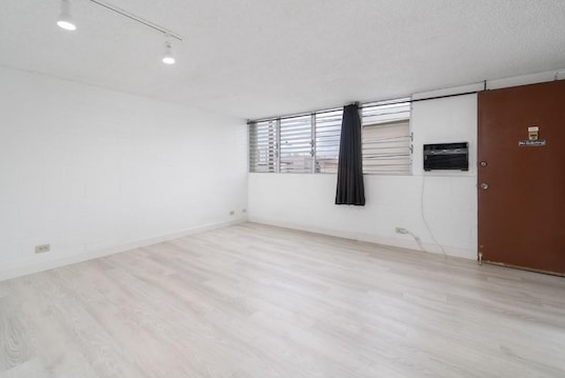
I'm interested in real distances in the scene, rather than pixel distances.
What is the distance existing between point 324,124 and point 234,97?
1.85 metres

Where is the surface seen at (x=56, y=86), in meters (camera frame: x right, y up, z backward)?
(-2.87, 1.29, -2.89)

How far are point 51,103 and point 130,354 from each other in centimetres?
310

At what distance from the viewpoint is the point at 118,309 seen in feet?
7.20

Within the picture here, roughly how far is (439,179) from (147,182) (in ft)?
14.7

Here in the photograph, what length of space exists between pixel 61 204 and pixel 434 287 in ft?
14.8

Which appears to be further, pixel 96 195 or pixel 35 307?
pixel 96 195

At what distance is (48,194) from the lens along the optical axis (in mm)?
2924

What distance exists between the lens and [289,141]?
5355mm

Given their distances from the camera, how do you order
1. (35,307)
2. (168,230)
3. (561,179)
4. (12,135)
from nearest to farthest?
(35,307)
(12,135)
(561,179)
(168,230)

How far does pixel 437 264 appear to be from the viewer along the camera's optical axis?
347 centimetres

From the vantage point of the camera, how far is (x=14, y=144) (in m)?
2.63

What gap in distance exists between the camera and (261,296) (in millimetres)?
2513

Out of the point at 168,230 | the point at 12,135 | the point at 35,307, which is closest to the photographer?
the point at 35,307

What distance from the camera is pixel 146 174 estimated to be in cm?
394

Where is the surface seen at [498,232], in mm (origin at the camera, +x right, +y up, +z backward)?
(2738, -538, -3460)

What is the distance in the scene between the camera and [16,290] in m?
2.45

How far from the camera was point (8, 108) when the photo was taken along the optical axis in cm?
258

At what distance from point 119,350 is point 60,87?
10.4 feet

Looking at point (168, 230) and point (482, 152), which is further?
point (168, 230)

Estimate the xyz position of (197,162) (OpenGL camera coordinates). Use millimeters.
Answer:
(-1679, 520, -4733)

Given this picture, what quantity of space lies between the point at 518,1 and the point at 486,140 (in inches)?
82.1

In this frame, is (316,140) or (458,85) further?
(316,140)
